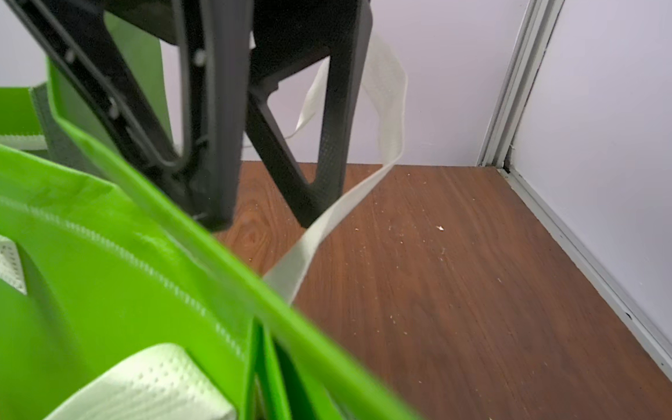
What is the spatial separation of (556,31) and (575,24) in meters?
0.032

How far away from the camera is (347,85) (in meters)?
0.139

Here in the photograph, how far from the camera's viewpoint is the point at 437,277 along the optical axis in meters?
0.466

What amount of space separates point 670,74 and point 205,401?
518mm

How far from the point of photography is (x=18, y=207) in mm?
102

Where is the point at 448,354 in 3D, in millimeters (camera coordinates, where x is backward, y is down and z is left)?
(-379, 124, -98)

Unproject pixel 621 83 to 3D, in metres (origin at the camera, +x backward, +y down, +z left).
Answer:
(-0.495, -0.128, -0.304)

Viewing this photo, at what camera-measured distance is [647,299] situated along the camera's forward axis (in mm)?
449

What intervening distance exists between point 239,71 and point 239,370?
0.207 ft

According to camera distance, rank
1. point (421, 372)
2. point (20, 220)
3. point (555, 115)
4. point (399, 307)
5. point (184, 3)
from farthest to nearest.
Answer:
1. point (555, 115)
2. point (399, 307)
3. point (421, 372)
4. point (20, 220)
5. point (184, 3)

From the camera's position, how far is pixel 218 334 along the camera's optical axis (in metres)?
0.090

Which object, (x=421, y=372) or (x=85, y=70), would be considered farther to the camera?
(x=421, y=372)

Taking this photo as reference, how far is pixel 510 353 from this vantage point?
0.391m

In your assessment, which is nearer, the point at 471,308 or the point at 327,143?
the point at 327,143

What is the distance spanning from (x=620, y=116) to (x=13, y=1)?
0.561m

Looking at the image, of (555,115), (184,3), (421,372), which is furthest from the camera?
(555,115)

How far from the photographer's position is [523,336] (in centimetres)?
41.0

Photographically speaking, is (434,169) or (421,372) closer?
(421,372)

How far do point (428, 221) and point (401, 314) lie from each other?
182 millimetres

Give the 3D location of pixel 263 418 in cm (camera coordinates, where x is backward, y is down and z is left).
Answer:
(-7.3, 3.8, 1.4)

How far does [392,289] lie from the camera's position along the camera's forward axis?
0.442m

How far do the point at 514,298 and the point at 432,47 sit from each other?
1.199 ft

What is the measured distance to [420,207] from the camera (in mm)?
587
